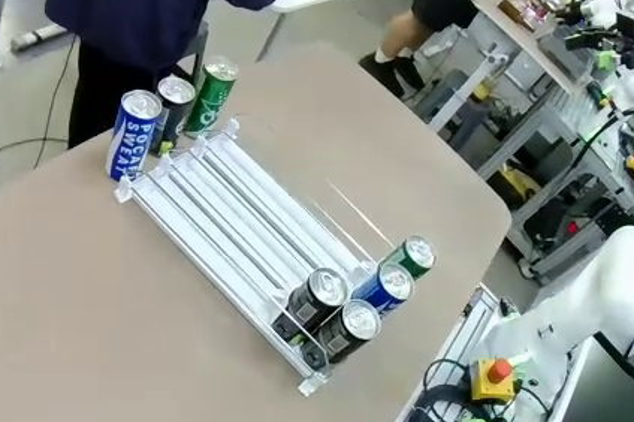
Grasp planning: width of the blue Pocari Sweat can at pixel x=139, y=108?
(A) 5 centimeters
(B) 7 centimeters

A

